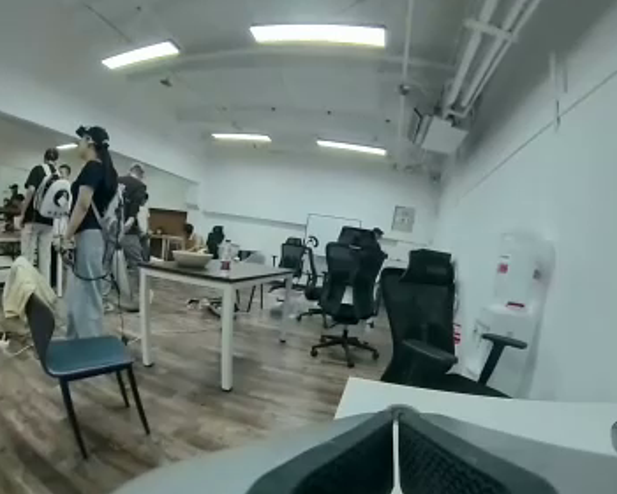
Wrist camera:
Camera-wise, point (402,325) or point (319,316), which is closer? point (402,325)
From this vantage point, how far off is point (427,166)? ~4.75 metres
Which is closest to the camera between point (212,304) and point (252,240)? point (212,304)
